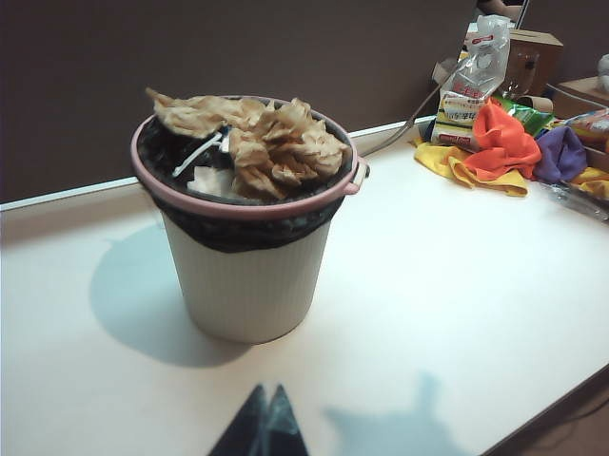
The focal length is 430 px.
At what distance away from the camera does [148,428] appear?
1.616ft

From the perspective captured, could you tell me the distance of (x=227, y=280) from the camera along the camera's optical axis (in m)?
0.49

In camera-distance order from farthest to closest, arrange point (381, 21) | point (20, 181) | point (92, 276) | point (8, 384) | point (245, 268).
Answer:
point (381, 21) → point (20, 181) → point (92, 276) → point (8, 384) → point (245, 268)

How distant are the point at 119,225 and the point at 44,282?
0.15m

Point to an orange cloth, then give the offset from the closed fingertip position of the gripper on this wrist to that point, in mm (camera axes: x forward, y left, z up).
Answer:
[500,143], offset (862, -425, 226)

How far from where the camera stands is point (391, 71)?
0.98 metres

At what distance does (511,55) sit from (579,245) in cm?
47.2

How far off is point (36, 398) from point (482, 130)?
3.043 ft

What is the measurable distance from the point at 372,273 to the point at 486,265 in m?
0.21

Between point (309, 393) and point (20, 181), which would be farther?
point (20, 181)

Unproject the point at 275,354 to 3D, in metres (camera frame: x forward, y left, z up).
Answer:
(0.581, 0.050, -0.169)

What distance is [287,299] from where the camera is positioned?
0.54 m

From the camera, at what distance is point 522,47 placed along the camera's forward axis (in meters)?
0.99

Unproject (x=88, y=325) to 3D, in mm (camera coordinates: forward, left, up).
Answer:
(591, 304, -131)

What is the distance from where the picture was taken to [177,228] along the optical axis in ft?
1.53

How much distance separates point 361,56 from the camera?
0.91 meters

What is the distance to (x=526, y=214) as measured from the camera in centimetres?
88.6
